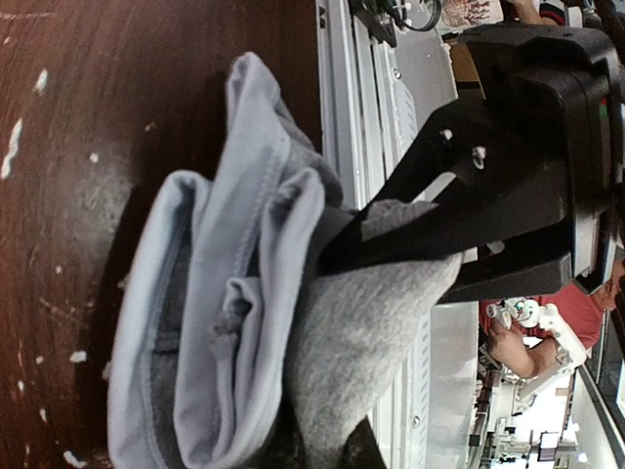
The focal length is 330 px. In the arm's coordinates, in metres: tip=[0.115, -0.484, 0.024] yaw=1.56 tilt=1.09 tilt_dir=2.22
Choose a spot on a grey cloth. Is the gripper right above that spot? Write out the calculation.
Grey cloth: pixel (356, 318)
Where the gripper would land: (271, 398)
Error right in the picture ≈ -0.010 m (measured parallel to the ground, though from here the point appears right of the landing spot)
Error up in the picture ≈ 0.032 m
Picture right, in the arm's axes = (cos(yaw), sin(yaw)) = (cos(1.56), sin(1.56)) = (0.011, 1.000)
Picture up, in the arm's axes = (-sin(yaw), cos(yaw)) = (-1.000, 0.011)
Move = error right · picture right + error up · picture up = -0.010 · (0.011, 1.000) + 0.032 · (-1.000, 0.011) = (-0.032, -0.010) m
Target = tip + move = (0.115, -0.484) + (-0.032, -0.010) = (0.083, -0.494) m
Distance to move = √((-0.032)² + (-0.010)²) = 0.034 m
Lined up (within 0.02 m)? 0.034 ≥ 0.02, so no
